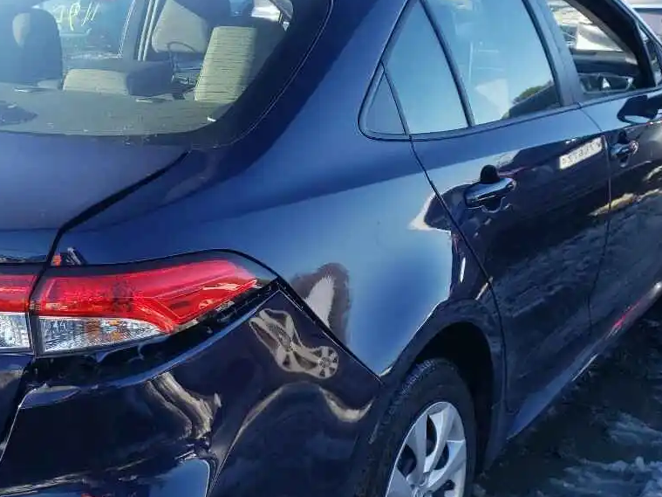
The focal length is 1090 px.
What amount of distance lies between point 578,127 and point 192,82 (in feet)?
4.93

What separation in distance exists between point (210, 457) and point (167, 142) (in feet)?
2.14

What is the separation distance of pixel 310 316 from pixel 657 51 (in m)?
2.94

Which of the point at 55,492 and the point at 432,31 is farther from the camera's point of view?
the point at 432,31

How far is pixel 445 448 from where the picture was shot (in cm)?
283

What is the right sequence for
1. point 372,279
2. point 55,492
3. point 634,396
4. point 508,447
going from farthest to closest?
point 634,396, point 508,447, point 372,279, point 55,492

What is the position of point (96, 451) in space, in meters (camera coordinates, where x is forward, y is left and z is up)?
(1.87, 0.41, -0.36)

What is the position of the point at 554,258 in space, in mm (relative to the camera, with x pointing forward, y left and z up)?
(3307, -652, -32)

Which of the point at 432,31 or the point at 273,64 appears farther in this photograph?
the point at 432,31

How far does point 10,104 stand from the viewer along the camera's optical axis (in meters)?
2.45

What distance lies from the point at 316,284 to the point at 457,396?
776 millimetres

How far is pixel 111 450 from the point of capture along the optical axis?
187cm

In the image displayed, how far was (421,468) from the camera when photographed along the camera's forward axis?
272 cm

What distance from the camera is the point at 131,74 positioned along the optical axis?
2.60 meters

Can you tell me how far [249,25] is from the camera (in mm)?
2625

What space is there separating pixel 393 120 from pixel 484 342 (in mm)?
654

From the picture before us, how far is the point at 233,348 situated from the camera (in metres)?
1.99

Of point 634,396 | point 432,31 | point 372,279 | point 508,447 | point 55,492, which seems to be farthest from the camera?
point 634,396

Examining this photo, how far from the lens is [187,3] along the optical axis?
9.19 ft

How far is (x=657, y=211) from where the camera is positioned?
435 centimetres

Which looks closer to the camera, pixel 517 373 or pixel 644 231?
pixel 517 373

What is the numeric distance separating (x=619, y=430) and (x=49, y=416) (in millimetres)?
2757

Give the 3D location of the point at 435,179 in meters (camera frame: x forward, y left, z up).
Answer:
(2.67, -0.25, 0.16)
